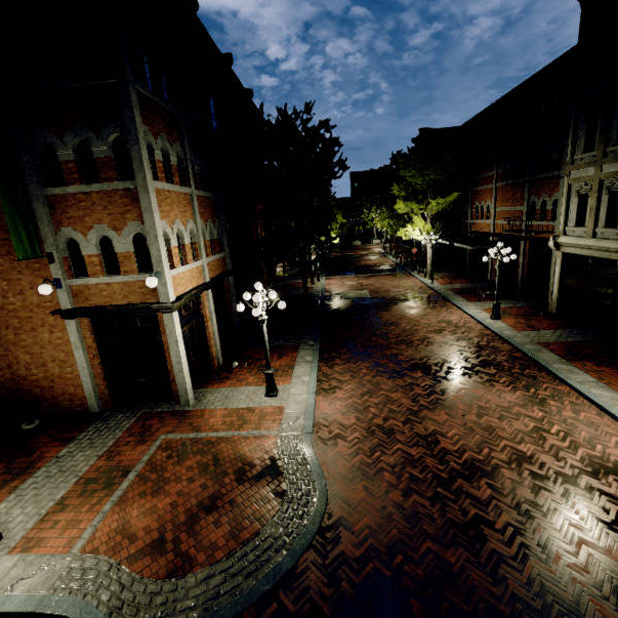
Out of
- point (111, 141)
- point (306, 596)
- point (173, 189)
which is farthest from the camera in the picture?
point (173, 189)

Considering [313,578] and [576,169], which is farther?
[576,169]

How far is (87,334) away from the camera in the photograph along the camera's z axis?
10.1 m

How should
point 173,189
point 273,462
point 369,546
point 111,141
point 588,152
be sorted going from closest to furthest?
1. point 369,546
2. point 273,462
3. point 111,141
4. point 173,189
5. point 588,152

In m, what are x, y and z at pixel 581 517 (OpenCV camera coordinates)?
(4.89, 3.72, 5.88)

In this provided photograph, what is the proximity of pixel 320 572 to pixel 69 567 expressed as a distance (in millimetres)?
4266

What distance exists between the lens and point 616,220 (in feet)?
40.0

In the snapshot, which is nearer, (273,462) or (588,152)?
(273,462)

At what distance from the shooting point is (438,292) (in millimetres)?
21728

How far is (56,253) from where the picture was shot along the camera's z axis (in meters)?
9.31

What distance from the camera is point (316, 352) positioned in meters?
13.7

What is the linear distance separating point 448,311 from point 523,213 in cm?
808

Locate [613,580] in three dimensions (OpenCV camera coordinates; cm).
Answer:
(453, 403, 489)

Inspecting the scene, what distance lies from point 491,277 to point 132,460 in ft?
81.0

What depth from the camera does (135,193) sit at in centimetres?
885

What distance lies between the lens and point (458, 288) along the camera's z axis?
22.3m

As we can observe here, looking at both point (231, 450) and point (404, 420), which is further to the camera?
point (404, 420)

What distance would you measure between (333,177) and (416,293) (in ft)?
33.3

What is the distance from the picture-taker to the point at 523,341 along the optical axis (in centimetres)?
1296

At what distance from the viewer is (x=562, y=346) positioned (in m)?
12.3

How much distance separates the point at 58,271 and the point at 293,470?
8.49 meters

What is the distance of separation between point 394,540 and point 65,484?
23.8 feet

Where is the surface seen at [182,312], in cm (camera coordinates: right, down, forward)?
(-413, 9, 1085)
